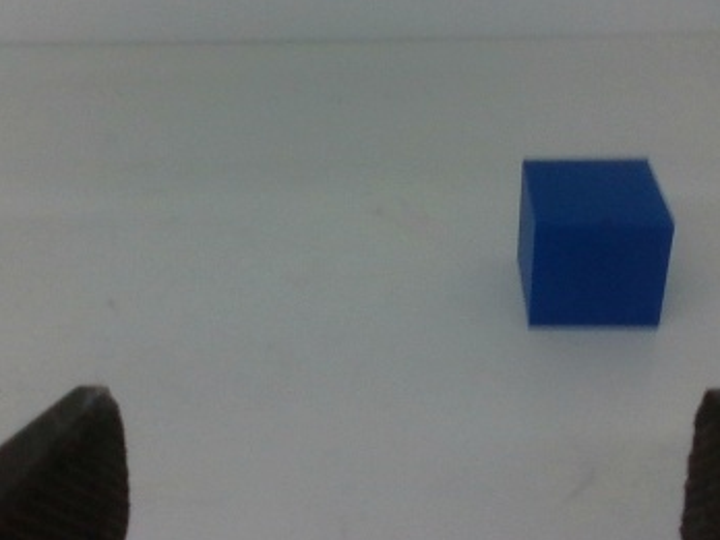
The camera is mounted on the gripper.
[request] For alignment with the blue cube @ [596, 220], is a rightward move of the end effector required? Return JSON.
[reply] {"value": true}
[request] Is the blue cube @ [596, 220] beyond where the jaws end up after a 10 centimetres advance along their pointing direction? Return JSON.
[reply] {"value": true}
